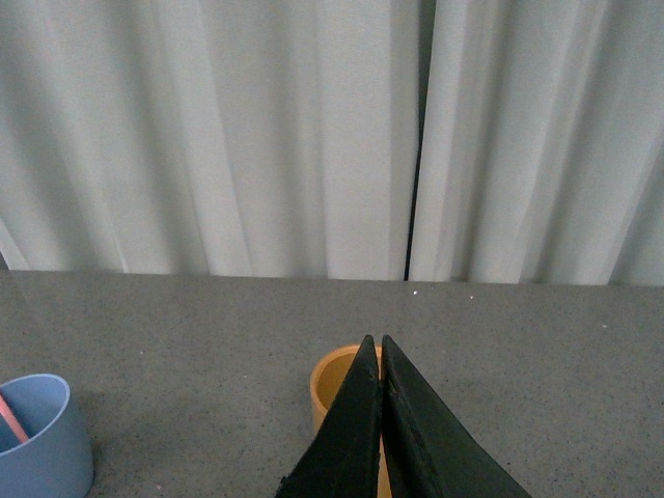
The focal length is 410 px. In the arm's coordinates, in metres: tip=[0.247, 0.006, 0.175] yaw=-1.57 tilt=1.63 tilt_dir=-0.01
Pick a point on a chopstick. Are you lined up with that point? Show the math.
Chopstick: pixel (5, 410)
Going straight down, the gripper lands: below the picture
Gap right in the picture ≈ -0.276 m
Gap up in the picture ≈ 0.158 m
Picture right, in the arm's axes = (cos(yaw), sin(yaw)) = (cos(-1.57), sin(-1.57)) = (0.001, -1.000)
Picture up, in the arm's axes = (-sin(yaw), cos(yaw)) = (1.000, 0.001)
Move = gap right * picture right + gap up * picture up = -0.276 * (0.001, -1.000) + 0.158 * (1.000, 0.001) = (0.158, 0.276) m
New position = tip + move = (0.247, 0.006) + (0.158, 0.276) = (0.405, 0.282) m
Distance to move = sqrt(0.158^2 + 0.276^2) = 0.318 m
Lined up (within 0.02 m)? 0.318 >= 0.02, so no
